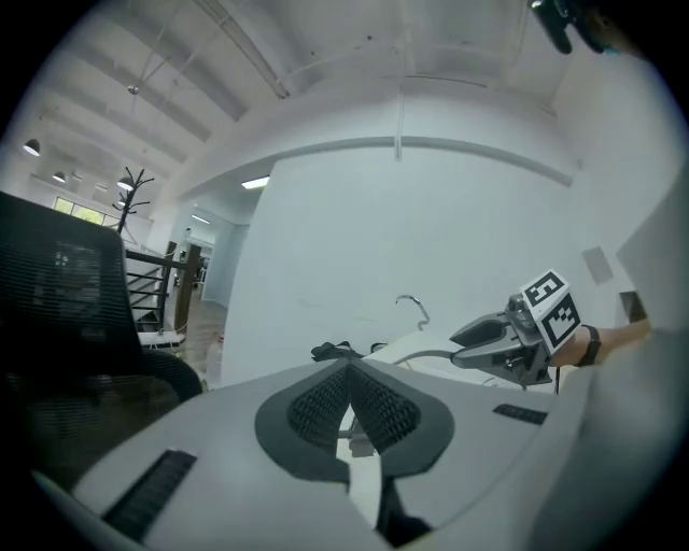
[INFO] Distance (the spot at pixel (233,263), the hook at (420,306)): 4594 millimeters
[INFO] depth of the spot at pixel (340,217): 914 millimeters
